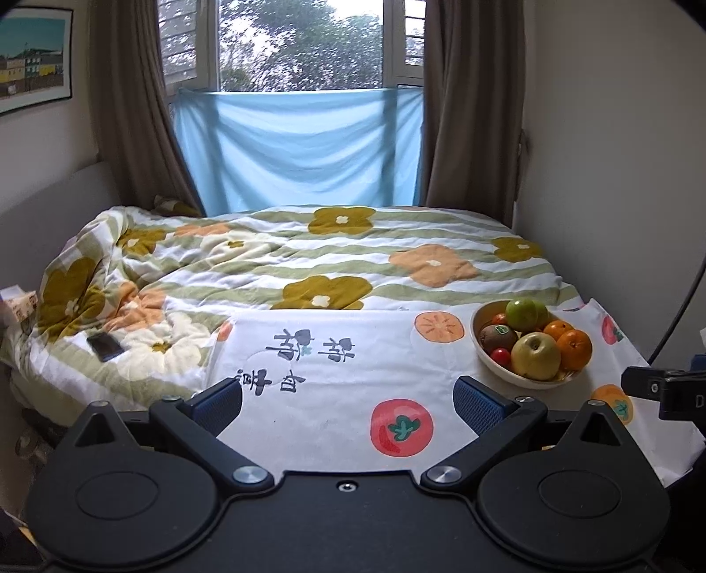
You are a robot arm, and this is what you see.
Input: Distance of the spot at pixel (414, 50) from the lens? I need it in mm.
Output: 1253 mm or so.
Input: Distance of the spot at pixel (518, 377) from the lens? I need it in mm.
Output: 372 mm or so.
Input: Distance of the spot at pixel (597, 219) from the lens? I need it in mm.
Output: 906 mm or so.
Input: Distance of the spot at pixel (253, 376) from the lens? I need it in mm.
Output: 425 mm or so.
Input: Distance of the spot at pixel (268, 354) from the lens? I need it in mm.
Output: 461 mm or so.
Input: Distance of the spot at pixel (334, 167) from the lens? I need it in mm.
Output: 1587 mm or so.
